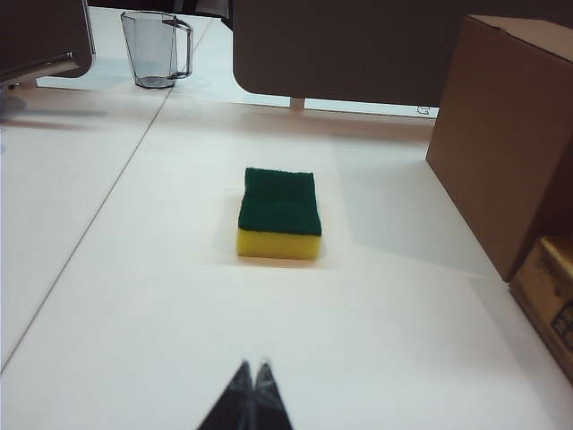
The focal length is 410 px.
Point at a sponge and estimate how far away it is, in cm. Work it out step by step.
Pixel: (279, 221)
Endpoints: (240, 211), (319, 217)
Span in the image = √((319 - 240)² + (217 - 211)²) = 79 px
Real span ≈ 6.8 cm
Depth = focal length × real span / span in the image = 410 × 6.8 / 79 = 35.3 cm
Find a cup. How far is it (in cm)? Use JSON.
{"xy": [148, 30], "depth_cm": 60.3}
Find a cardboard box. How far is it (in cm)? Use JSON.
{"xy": [500, 152], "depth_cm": 36.1}
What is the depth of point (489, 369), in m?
0.269
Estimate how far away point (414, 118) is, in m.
0.664
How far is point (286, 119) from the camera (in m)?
0.610
